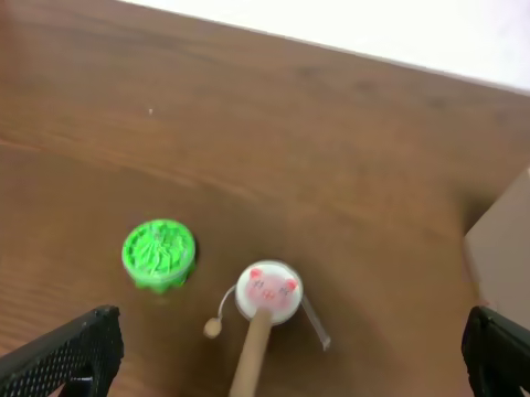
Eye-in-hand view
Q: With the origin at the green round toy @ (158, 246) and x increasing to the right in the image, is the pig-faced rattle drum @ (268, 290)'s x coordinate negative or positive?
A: positive
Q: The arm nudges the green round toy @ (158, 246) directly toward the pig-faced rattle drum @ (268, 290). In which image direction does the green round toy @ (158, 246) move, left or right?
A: right
